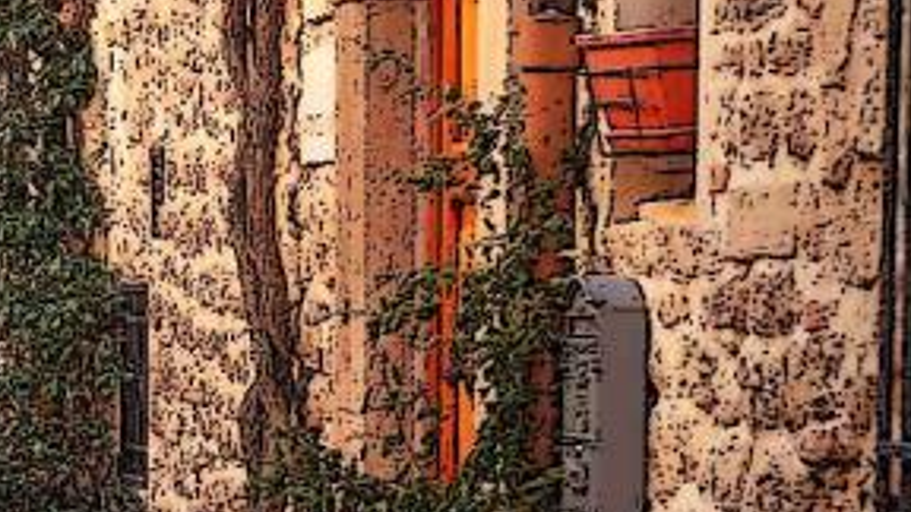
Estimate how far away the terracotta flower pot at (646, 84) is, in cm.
565.6
